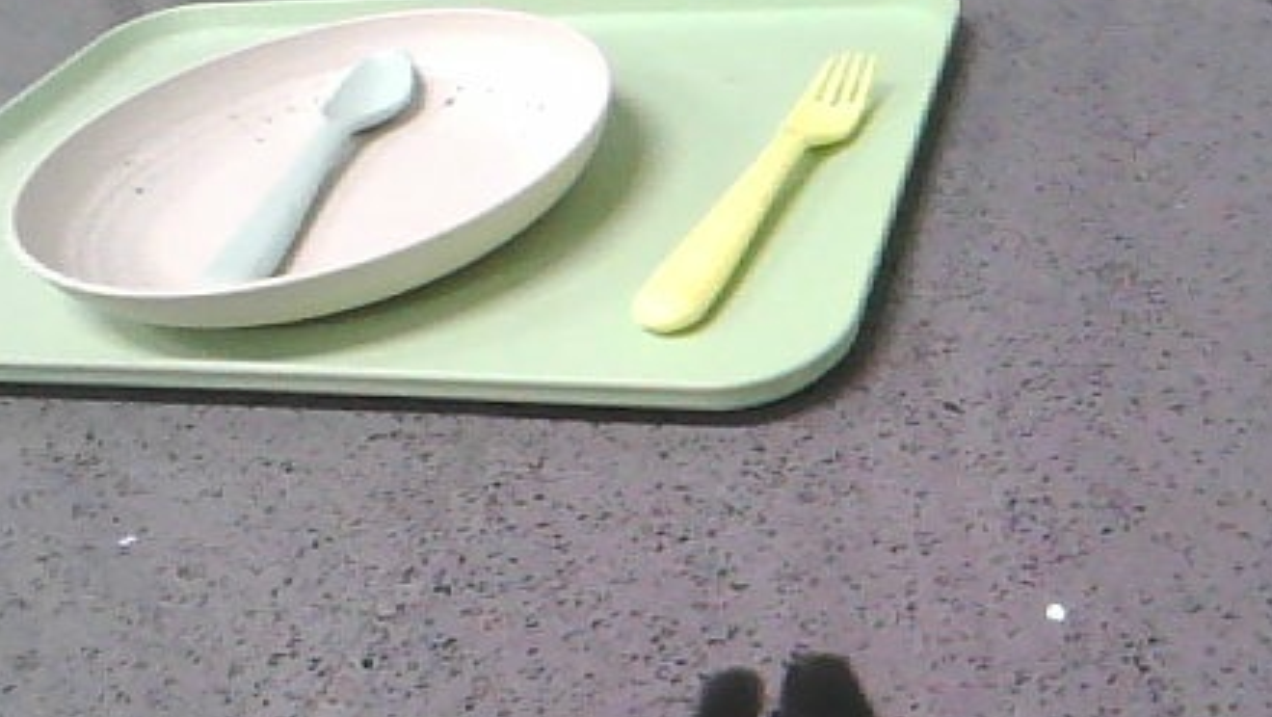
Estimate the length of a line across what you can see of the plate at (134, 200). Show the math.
Actual size ≈ 18.8 cm
Opposite edges: (19, 255), (609, 92)
Apparent size = √((609 − 19)² + (255 − 92)²) = 612 px
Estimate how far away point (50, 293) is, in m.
0.465
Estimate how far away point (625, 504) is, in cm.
34.8
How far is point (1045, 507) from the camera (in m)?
0.326
